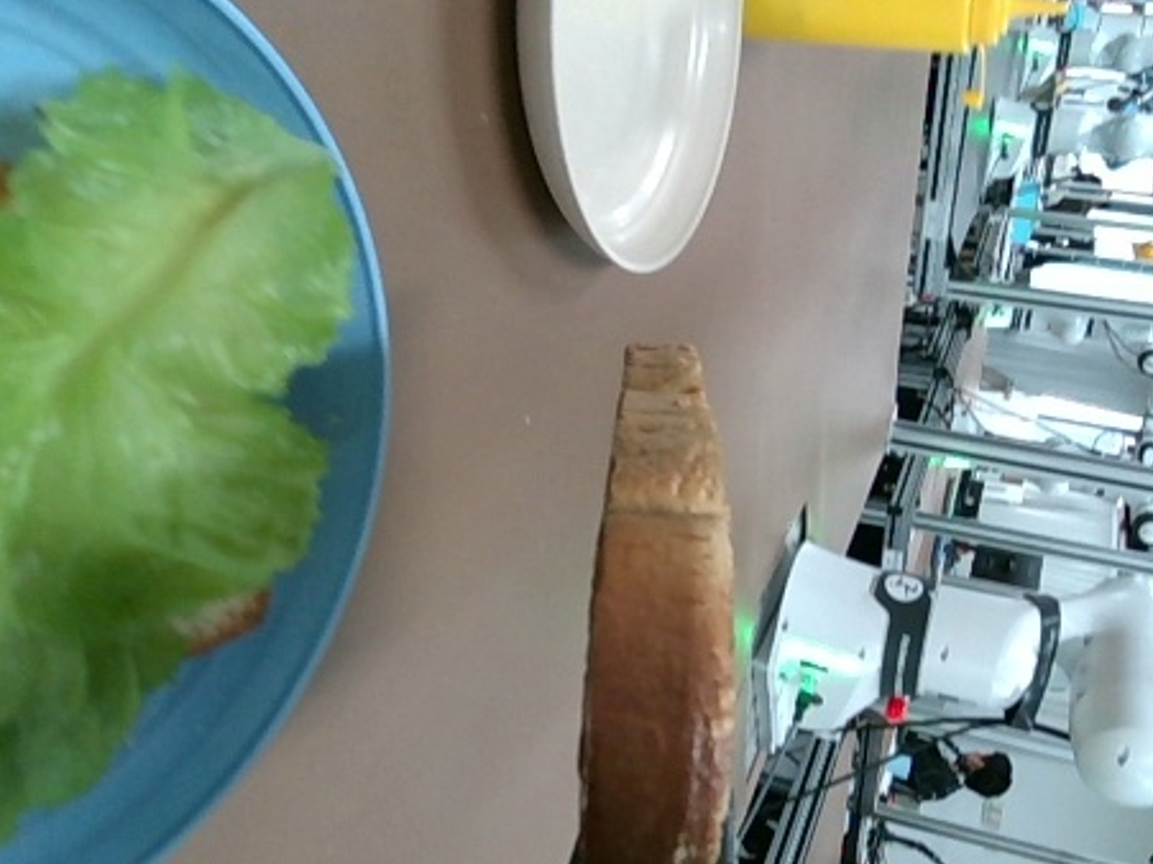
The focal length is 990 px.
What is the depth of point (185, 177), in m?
0.187
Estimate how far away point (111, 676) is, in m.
0.195
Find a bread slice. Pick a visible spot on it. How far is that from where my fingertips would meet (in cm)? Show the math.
Where the fingertips would meet: pixel (659, 837), depth: about 16.4 cm
Bread slice: pixel (658, 694), depth: about 10.6 cm
Ahead = object depth - fingertip depth = 10.6 - 16.4 = -5.8 cm
Right of the fingertips: about 0.4 cm
Down from the fingertips: about -3.8 cm
Distance = sqrt(ahead^2 + right^2 + down^2) = sqrt((-5.8)^2 + 0.4^2 + (-3.8)^2) = 6.9 cm
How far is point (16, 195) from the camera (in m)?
0.164
